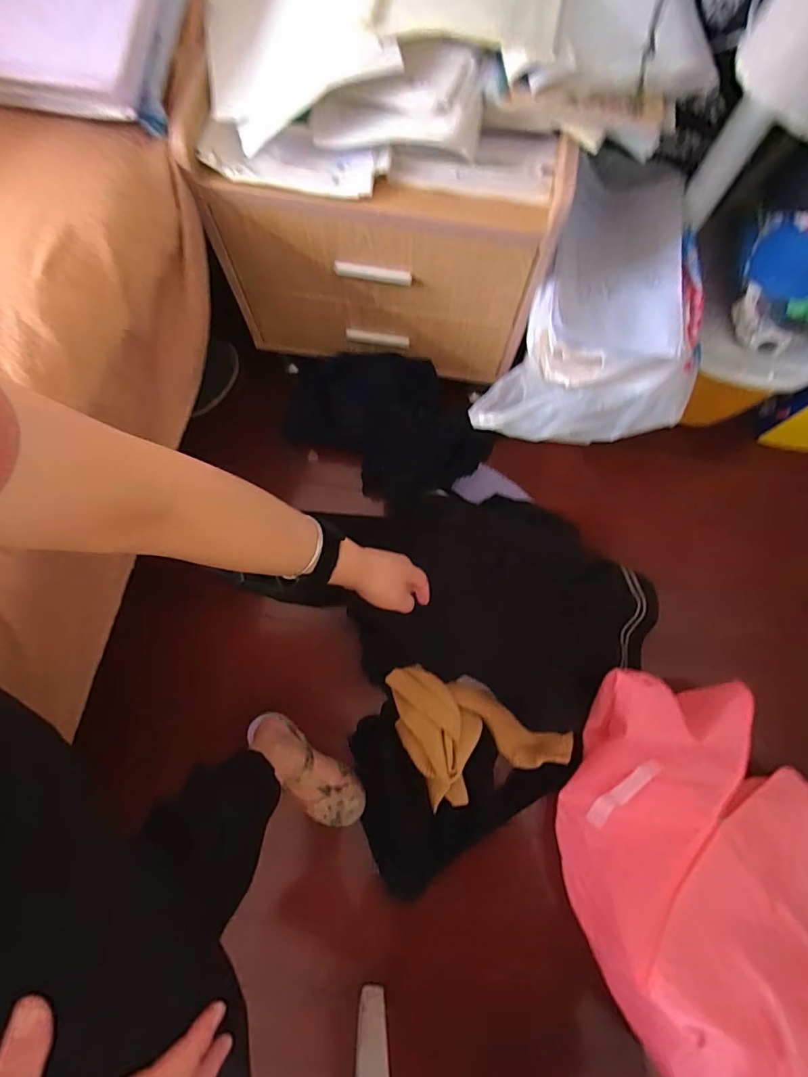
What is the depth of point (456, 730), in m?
0.755
